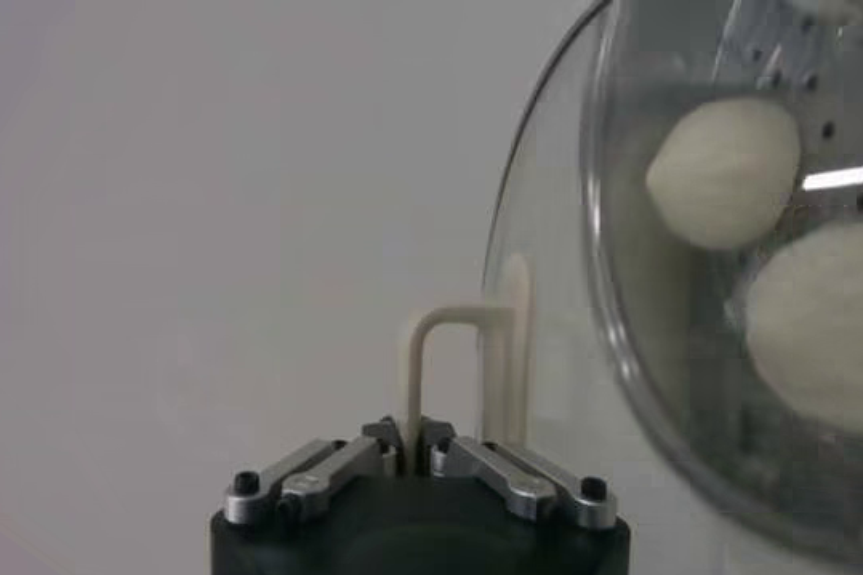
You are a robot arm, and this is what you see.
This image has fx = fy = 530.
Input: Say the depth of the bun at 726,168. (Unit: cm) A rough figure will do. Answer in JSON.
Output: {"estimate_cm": 25}
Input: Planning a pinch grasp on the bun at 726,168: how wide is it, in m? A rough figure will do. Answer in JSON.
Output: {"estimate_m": 0.06}
